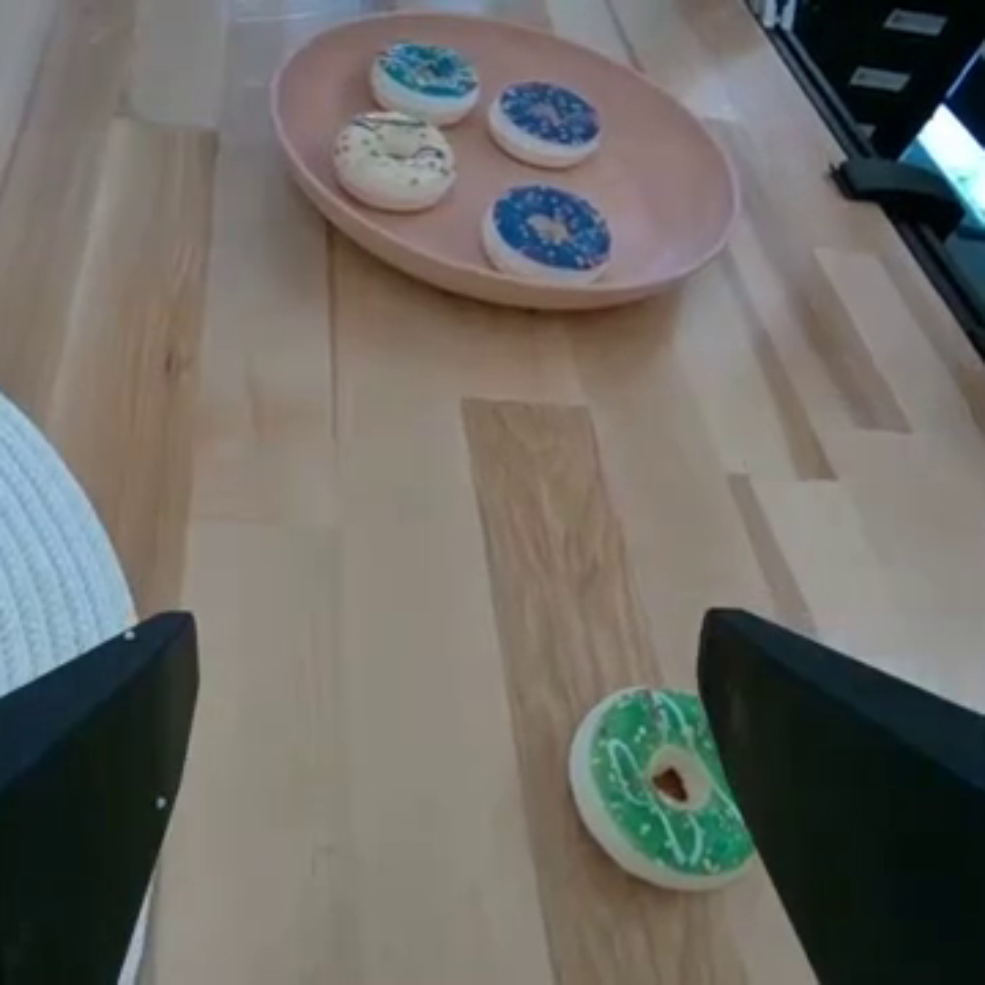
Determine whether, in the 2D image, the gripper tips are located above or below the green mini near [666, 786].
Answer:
Above.
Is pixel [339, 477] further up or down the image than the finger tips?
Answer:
Up.
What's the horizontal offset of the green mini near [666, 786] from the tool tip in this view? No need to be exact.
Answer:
Right by 6 centimetres.
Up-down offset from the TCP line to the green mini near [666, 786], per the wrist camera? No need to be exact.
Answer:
Down by 8 centimetres.
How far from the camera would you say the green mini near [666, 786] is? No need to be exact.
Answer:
21 centimetres.
